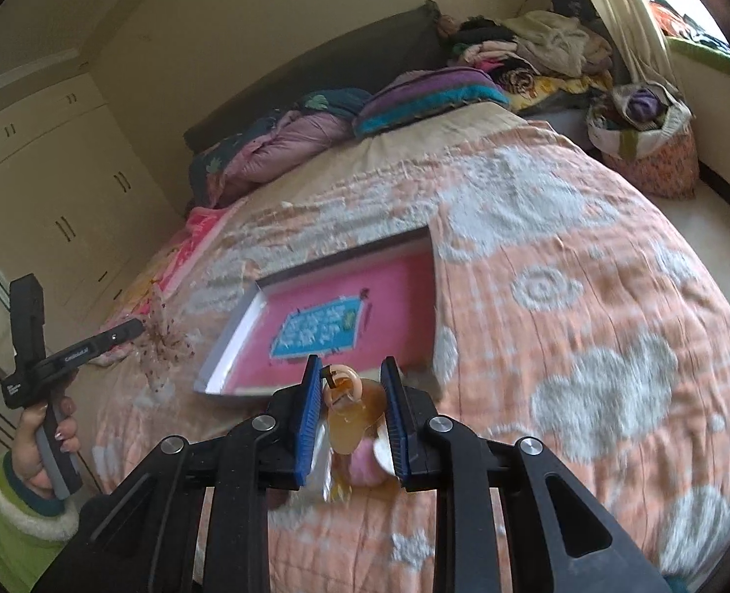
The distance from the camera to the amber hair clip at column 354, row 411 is 12 centimeters.
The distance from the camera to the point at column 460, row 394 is 24 centimeters.
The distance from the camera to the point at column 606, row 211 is 29 centimeters.
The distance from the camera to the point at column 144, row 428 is 38 centimeters.
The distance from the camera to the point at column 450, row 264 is 36 centimeters.
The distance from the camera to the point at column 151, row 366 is 25 centimeters.
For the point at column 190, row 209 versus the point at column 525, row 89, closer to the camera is the point at column 525, row 89.
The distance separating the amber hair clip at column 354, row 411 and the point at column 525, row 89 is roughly 161 centimeters.
